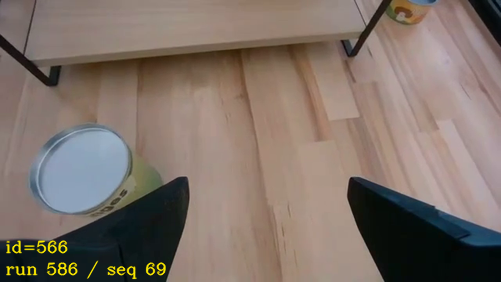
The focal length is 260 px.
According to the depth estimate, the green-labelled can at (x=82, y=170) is 18 cm from the camera.
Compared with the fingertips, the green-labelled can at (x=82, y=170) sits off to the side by 13 cm to the left.
